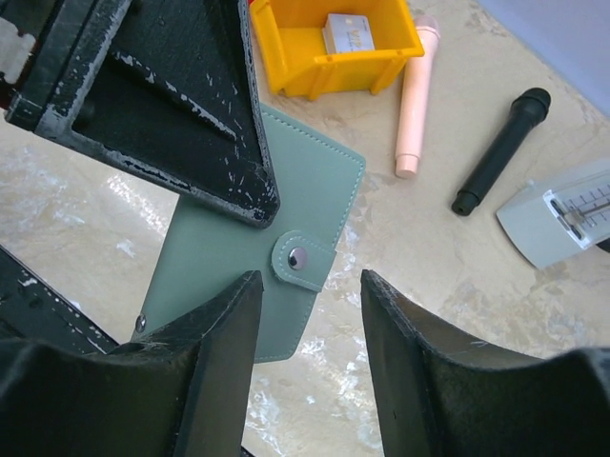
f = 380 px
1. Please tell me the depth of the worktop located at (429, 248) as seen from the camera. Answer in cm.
Approximately 45.6 cm
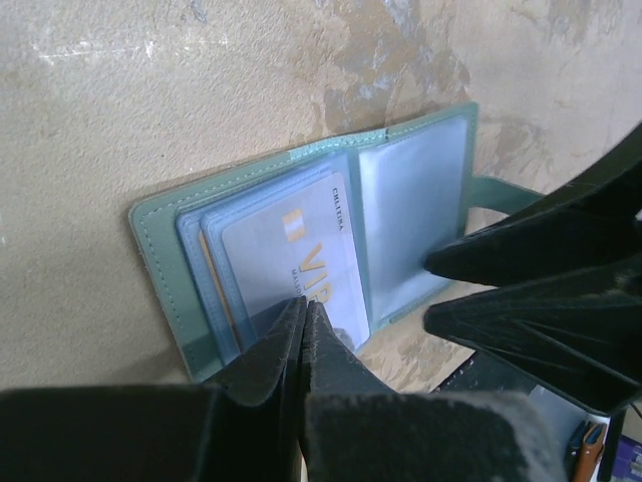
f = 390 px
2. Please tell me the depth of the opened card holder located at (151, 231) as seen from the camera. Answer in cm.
Approximately 11.4 cm
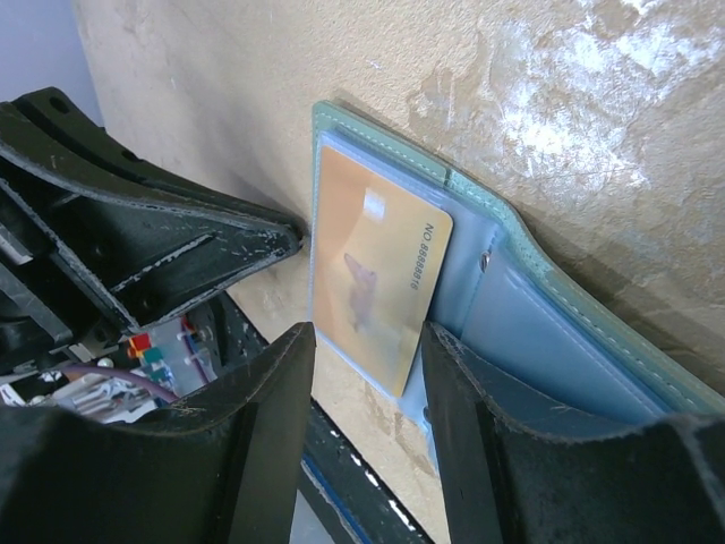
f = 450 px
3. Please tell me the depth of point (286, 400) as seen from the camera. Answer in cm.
Approximately 10.5 cm
